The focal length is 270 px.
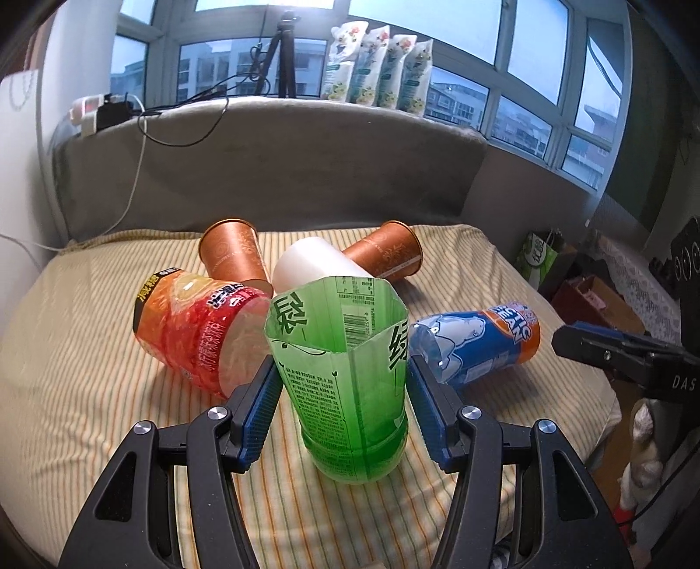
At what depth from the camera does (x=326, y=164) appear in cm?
39.7

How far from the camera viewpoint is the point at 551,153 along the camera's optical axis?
1263 millimetres

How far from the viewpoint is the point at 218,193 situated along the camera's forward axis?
368 millimetres

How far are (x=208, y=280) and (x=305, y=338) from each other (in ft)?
0.312

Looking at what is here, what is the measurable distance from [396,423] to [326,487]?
81 mm

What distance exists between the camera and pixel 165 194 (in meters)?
0.335

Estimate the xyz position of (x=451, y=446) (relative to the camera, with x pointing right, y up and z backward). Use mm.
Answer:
(32, -47, -67)

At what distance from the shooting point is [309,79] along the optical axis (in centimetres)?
84.4

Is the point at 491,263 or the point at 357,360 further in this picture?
the point at 491,263

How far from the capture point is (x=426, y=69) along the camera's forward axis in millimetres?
439

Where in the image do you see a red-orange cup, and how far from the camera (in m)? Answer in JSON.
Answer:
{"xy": [193, 328], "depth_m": 0.143}

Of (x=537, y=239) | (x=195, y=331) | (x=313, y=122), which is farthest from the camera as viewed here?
(x=537, y=239)

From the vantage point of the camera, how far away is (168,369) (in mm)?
192

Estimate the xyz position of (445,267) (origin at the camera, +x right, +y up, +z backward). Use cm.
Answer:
(14.3, 3.6, -36.7)

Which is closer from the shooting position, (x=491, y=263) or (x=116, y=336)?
(x=116, y=336)

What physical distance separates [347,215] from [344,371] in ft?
1.333

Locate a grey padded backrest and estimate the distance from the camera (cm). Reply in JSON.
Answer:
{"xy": [263, 162], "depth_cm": 36.4}

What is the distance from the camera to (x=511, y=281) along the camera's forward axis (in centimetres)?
36.4

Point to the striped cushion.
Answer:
(88, 394)

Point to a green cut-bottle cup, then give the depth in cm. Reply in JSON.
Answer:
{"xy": [346, 377], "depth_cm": 9.1}

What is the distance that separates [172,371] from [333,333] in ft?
0.529
